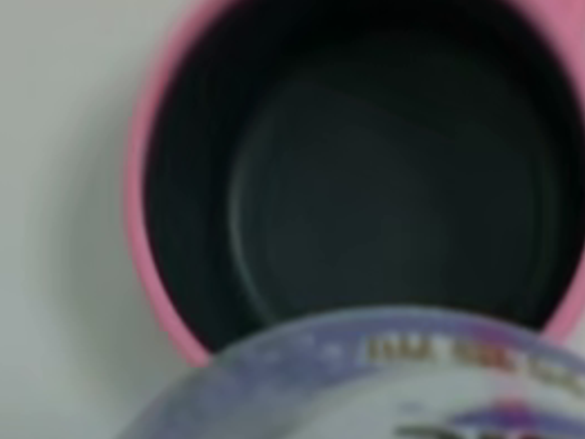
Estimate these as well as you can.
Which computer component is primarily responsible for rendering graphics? The graphics processing unit (GPU)
What's the as-the-crow-flies distance from the pink saucepan at (368, 162) to the point at (270, 34) in meters? 0.036 m
Camera-to-pink saucepan at (368, 162) range in meters? 0.309 m
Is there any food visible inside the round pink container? No, there is none.
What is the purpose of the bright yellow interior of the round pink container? The interior of the pink container is not yellow but very dark, nearly black.
Need depth of the point at (270, 34) from the camera. Use meters. 0.299 m
In this photo, does the point at (368, 23) lie less than 0.6 m from the point the shot was taken from? Yep
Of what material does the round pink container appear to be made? It appears to be made of metal with a coated finish, although plastic cannot be ruled out.
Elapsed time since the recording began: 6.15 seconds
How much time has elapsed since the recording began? 6.15 seconds
